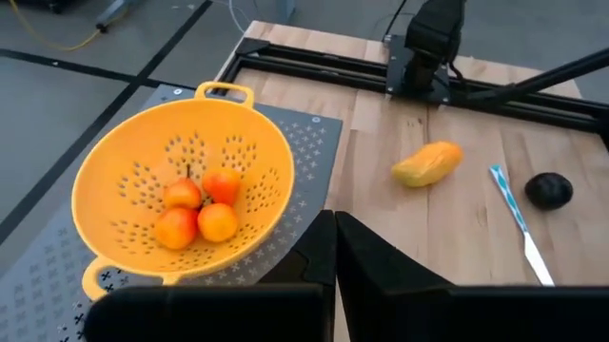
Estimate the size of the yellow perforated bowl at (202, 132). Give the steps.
Physical span ≈ 14.6 cm
Edges: (80, 237), (286, 142)
Span in pixels = sqrt((286 - 80)^2 + (237 - 142)^2) = 227 px
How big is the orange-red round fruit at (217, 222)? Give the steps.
Physical span ≈ 2.9 cm
Edges: (198, 222), (237, 222)
Span in pixels = 237 - 198 = 39 px
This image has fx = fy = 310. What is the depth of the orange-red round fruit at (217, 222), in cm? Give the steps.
Distance from the camera = focal length * physical span / span in pixels = 310 * 2.9 / 39 = 23.1 cm
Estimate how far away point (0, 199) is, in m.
1.349
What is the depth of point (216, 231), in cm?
23.4
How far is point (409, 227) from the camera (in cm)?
44.9
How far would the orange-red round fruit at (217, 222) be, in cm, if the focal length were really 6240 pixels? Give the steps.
Distance from the camera = focal length * physical span / span in pixels = 6240 * 2.9 / 39 = 464.0 cm
